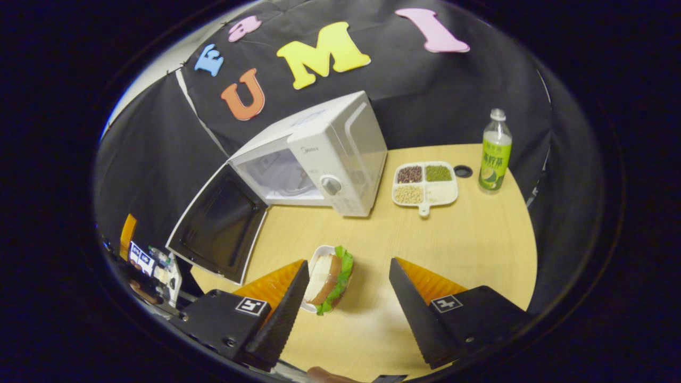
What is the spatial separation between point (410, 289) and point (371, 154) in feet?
1.196

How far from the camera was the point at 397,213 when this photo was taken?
369 millimetres

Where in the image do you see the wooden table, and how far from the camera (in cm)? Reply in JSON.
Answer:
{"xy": [468, 239], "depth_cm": 24.7}

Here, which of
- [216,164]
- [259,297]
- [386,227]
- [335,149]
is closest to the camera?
[259,297]

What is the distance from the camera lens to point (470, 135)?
45.2 cm

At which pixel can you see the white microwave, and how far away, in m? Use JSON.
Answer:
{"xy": [325, 159], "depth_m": 0.280}

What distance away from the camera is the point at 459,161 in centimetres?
40.1

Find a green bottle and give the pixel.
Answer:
(495, 151)

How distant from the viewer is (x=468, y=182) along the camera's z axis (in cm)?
33.7

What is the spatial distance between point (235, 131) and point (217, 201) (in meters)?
0.572

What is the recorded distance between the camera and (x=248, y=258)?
1.424 feet

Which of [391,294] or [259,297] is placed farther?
[391,294]

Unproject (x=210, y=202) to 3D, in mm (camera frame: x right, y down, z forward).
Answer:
(-386, 26, 386)

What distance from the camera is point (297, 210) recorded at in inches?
20.64

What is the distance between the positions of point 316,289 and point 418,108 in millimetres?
626

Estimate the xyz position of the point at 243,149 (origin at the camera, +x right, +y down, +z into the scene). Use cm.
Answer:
(-29.2, -15.3, 42.5)

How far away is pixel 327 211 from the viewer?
1.520ft

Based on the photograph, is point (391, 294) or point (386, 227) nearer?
point (391, 294)

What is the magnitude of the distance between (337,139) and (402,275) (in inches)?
9.58

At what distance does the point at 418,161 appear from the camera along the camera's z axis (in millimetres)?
471
